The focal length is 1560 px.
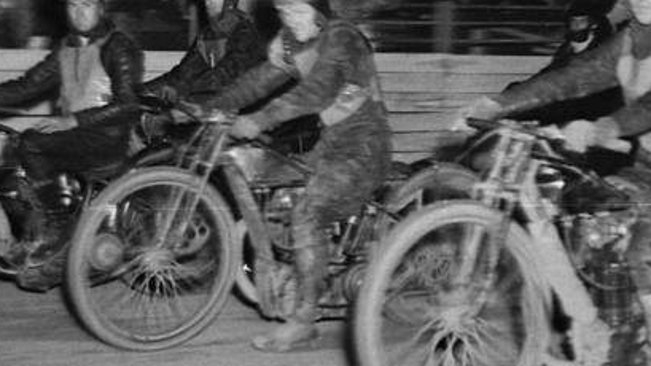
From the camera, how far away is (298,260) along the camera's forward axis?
645 cm

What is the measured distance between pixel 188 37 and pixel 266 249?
4595 millimetres

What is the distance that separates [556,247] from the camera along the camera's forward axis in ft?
17.6

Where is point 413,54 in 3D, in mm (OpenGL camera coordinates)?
(671, 982, -11984)

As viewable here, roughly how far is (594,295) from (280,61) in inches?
75.9

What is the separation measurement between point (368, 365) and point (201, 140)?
190 centimetres

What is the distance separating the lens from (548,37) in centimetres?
1267

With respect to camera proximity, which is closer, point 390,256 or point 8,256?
point 390,256

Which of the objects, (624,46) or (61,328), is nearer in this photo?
(624,46)

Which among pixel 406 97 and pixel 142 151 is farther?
pixel 406 97

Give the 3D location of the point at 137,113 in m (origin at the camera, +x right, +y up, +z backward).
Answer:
(-0.87, 0.32, -7.26)

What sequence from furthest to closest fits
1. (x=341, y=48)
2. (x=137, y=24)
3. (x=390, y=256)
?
1. (x=137, y=24)
2. (x=341, y=48)
3. (x=390, y=256)

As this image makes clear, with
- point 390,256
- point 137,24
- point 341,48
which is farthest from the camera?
point 137,24

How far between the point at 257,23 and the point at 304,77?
4.64m

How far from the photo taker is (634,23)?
18.0ft

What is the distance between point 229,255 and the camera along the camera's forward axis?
6507mm

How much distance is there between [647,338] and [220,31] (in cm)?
341

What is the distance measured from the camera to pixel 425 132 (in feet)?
39.7

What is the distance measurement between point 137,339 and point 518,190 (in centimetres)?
190

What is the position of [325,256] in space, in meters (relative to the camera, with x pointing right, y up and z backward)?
(0.00, -0.31, -6.47)

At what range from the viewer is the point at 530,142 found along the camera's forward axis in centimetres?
524

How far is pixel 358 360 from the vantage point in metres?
5.01

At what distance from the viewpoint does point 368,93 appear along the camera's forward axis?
258 inches
